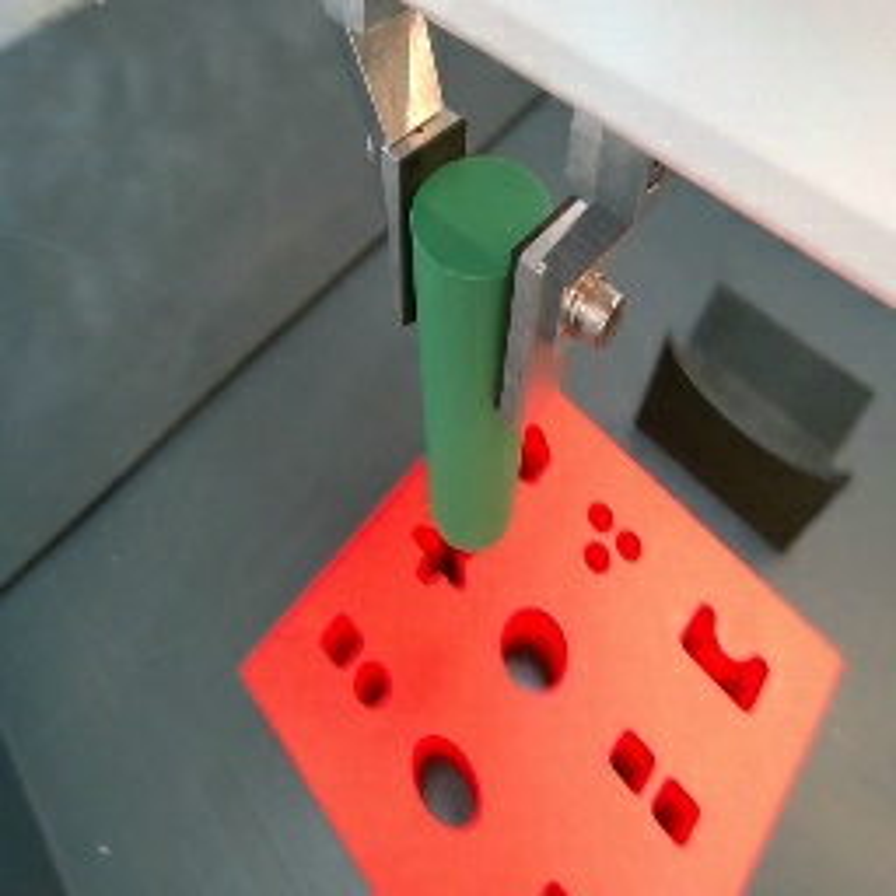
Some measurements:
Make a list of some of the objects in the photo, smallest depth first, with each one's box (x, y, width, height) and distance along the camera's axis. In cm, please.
1. red board with holes: [245, 399, 595, 497], 28.1 cm
2. black curved block: [637, 290, 235, 260], 40.5 cm

